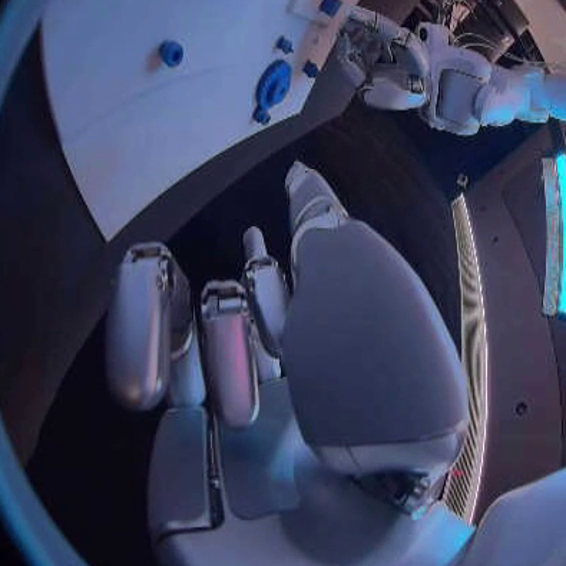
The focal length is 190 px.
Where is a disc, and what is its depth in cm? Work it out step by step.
Location: (274, 82)
Endpoints: (261, 105), (286, 63)
Size in the image = √((286 - 261)² + (105 - 63)²) = 49 px
Physical size ≈ 5.6 cm
Distance from the camera = focal length · physical size / size in the image = 190 · 5.6 / 49 = 21.7 cm
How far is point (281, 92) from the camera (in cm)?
22.8
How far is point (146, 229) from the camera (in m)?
0.193
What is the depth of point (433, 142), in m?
1.992
